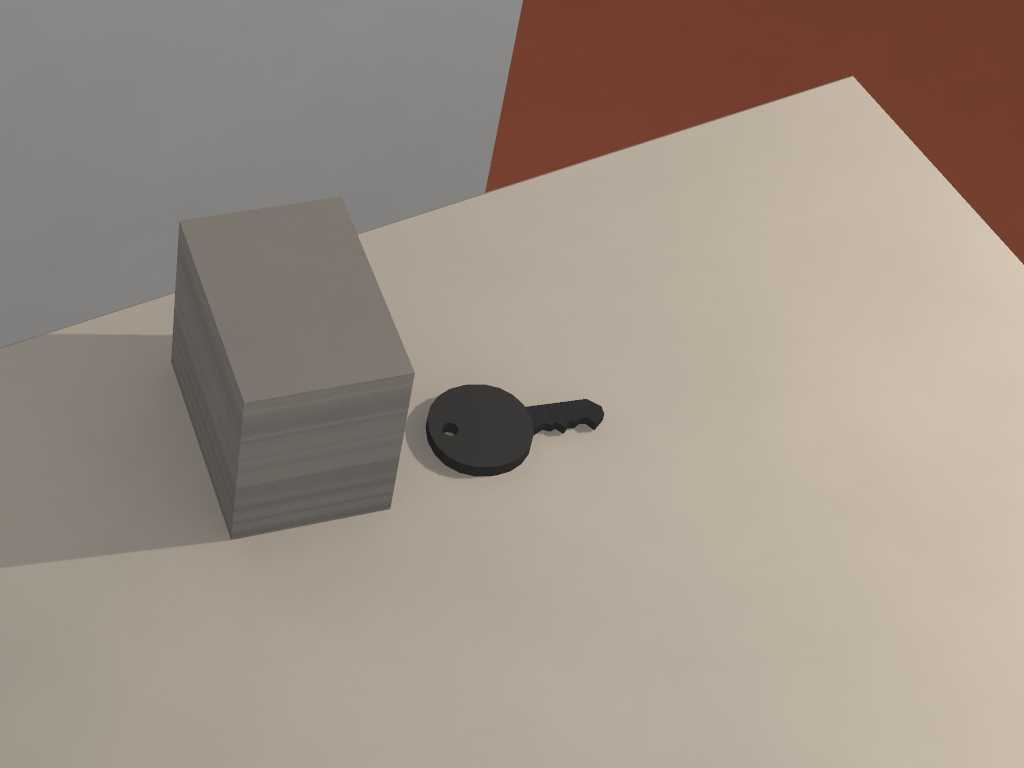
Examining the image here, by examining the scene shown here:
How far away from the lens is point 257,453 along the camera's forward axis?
1.703ft

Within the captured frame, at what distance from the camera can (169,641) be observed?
1.710 feet

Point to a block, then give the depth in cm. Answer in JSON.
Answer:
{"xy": [288, 366], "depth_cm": 51.2}

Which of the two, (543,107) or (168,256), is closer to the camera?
(168,256)

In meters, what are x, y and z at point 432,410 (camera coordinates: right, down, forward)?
(-0.019, 0.006, 0.570)

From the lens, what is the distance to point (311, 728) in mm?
512

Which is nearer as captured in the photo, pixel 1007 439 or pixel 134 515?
pixel 134 515

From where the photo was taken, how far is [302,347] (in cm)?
51.6

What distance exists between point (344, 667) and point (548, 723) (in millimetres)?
47

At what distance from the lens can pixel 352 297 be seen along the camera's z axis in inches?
20.78

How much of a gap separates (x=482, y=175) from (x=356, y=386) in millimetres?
421

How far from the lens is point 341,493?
54.2 cm

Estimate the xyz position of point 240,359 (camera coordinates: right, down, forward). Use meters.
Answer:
(-0.059, -0.005, 0.511)

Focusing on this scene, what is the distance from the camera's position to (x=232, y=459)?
0.53m

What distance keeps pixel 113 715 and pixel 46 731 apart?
1.5 cm

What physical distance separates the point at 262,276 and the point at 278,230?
15mm

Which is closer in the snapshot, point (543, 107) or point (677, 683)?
point (677, 683)

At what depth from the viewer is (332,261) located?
53.4 cm
